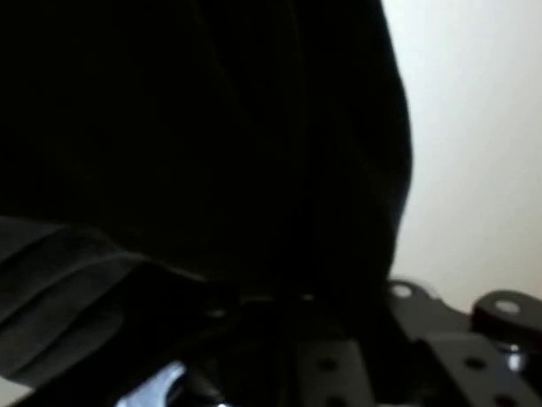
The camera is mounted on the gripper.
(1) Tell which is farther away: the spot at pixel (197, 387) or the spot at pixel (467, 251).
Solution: the spot at pixel (467, 251)
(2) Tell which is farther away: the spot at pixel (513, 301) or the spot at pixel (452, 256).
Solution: the spot at pixel (452, 256)
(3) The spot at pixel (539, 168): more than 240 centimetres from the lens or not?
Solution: no
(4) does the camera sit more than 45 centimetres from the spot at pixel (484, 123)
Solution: yes
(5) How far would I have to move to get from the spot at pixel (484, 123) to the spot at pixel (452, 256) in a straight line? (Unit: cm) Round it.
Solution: 21 centimetres
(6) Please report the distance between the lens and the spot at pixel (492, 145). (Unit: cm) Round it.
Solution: 96 centimetres
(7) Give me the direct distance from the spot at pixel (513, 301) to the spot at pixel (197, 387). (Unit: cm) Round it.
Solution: 6 centimetres
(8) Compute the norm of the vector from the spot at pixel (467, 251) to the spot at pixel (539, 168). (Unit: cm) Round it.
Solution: 16 centimetres
